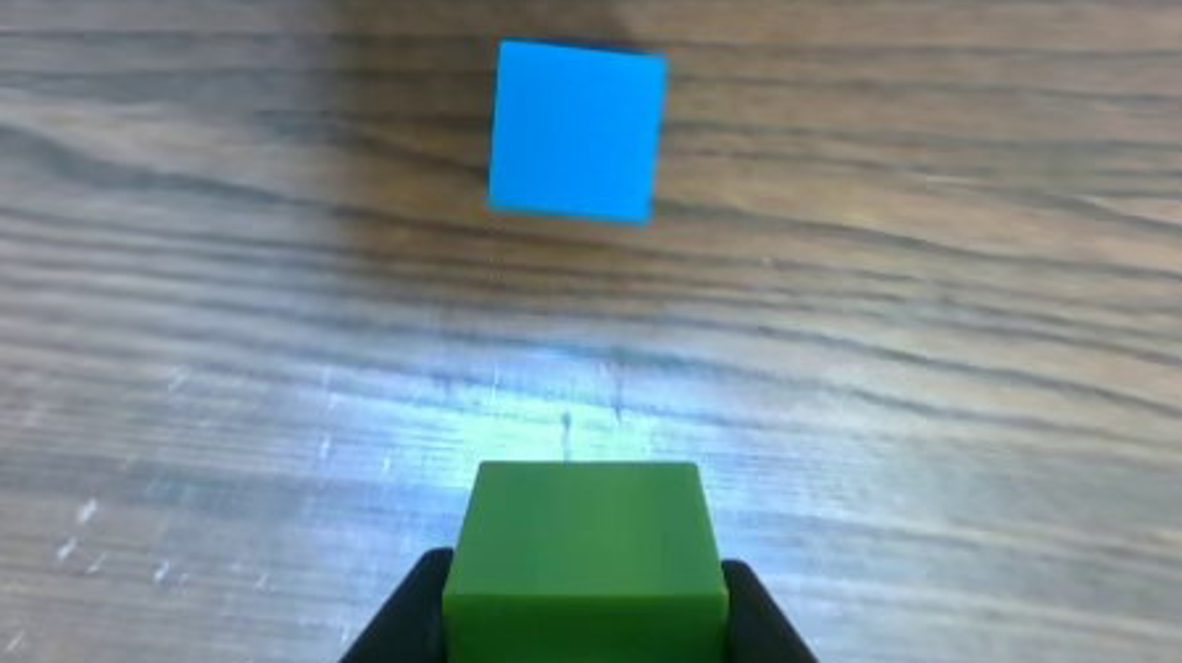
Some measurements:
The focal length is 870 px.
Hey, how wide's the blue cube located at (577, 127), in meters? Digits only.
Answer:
0.027
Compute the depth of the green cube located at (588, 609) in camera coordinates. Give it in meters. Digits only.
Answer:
0.078
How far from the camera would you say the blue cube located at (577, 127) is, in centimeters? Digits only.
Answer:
13.9
